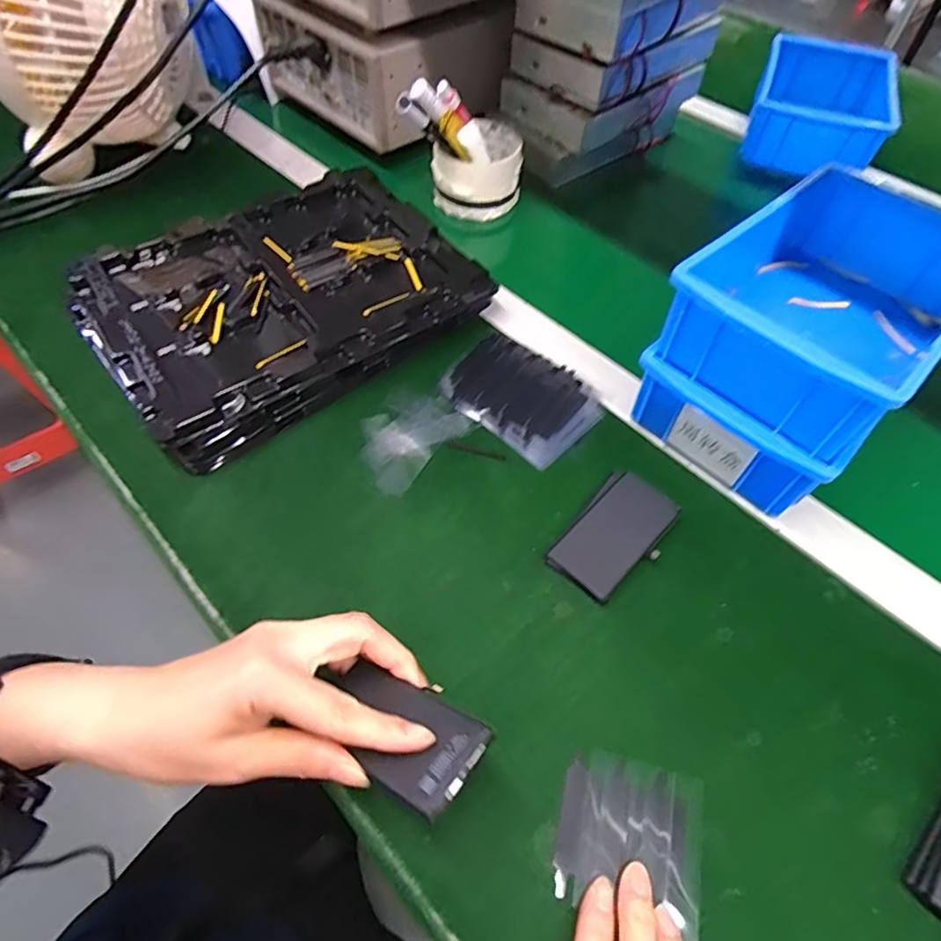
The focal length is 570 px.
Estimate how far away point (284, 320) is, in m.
0.437
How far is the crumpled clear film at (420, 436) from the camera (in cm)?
40.0
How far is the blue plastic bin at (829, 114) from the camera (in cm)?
63.7
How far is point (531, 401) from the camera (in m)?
0.419
